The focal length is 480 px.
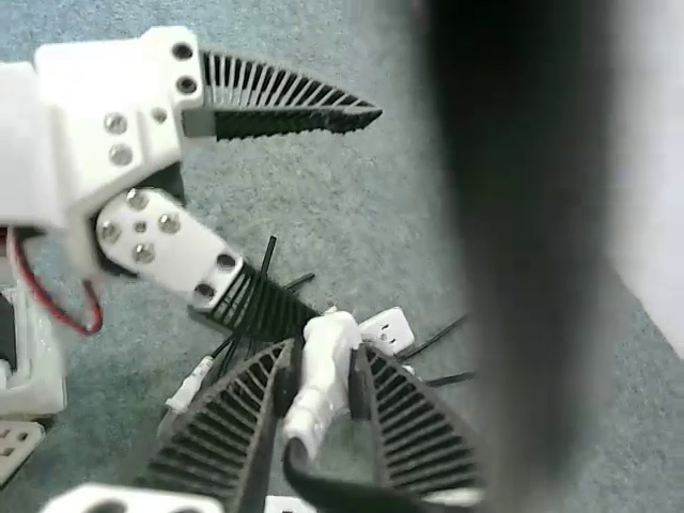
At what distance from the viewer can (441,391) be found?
0.364 meters

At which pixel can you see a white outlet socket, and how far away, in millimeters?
(386, 328), 349 millimeters

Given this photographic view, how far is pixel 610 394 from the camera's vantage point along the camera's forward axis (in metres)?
0.409

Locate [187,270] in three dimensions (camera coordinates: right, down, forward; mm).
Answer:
(-47, 4, 137)

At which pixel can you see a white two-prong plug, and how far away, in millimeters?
(317,376), 118 millimeters

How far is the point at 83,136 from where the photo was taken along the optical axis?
0.128 meters

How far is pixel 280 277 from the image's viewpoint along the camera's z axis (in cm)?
36.5

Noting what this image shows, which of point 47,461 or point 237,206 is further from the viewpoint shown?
point 237,206

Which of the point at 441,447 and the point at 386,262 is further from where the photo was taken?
the point at 386,262

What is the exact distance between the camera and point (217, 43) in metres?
0.454

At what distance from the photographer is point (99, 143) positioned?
12.9 cm

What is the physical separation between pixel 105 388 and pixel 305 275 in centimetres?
15.2

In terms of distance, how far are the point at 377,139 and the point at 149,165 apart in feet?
1.119

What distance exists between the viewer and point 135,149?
0.132 metres

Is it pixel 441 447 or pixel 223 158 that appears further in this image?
pixel 223 158

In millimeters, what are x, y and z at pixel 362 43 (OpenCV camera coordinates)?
(10, -227, 513)

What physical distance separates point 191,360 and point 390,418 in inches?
10.12

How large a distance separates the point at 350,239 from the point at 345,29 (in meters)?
0.258

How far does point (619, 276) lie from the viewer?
1.550ft
